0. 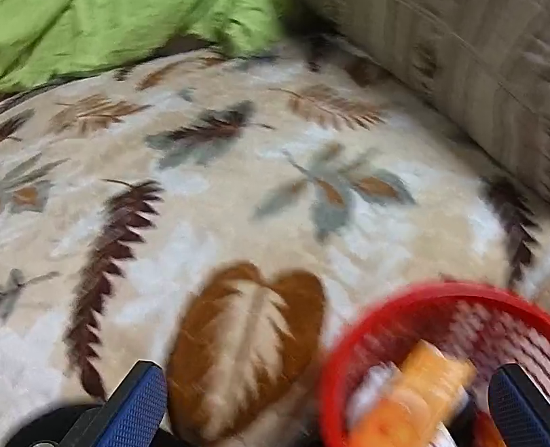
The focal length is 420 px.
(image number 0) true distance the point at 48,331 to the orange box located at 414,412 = 10.5 in
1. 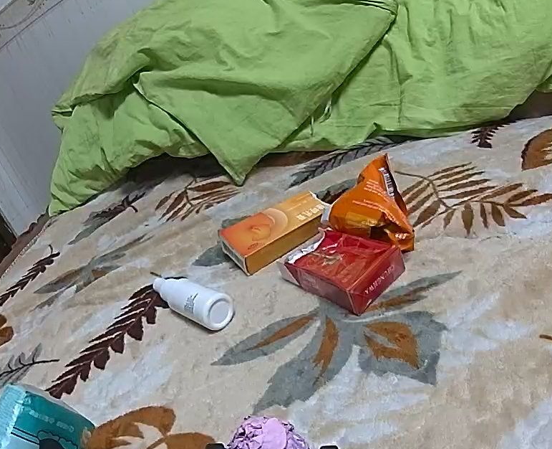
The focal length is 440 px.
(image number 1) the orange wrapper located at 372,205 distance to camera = 13.1 in
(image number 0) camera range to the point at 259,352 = 10.9 in
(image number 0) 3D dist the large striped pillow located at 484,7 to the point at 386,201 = 10.1 in
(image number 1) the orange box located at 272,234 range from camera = 15.5 in
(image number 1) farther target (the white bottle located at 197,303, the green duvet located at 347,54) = the green duvet
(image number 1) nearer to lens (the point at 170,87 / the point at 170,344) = the point at 170,344
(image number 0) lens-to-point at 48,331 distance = 10.7 in
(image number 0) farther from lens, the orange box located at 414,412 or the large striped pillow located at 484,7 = the large striped pillow
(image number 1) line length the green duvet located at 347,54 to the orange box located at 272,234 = 12.8 in
